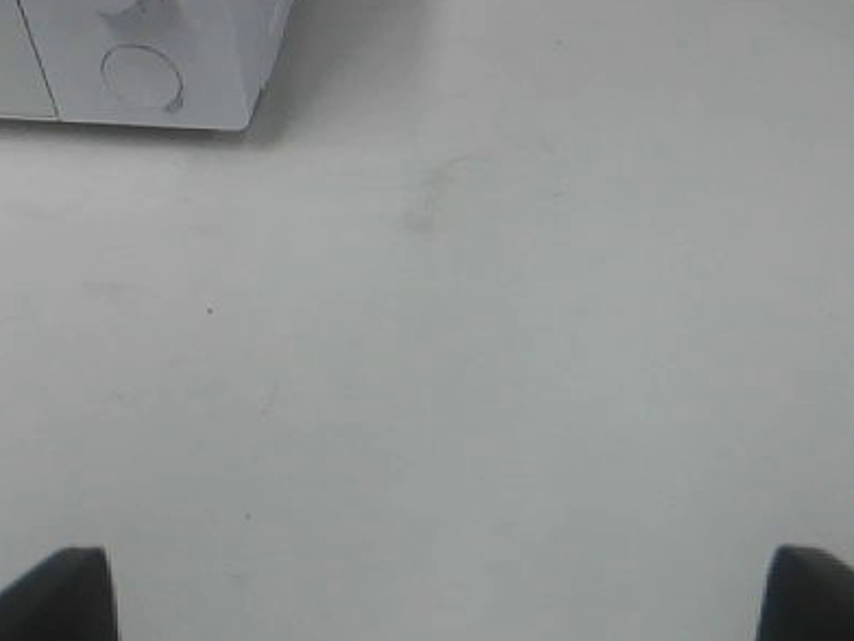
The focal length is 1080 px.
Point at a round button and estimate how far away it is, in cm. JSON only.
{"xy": [142, 79], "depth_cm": 50.1}
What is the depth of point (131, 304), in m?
0.469
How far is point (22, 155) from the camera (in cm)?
53.4
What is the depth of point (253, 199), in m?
0.513
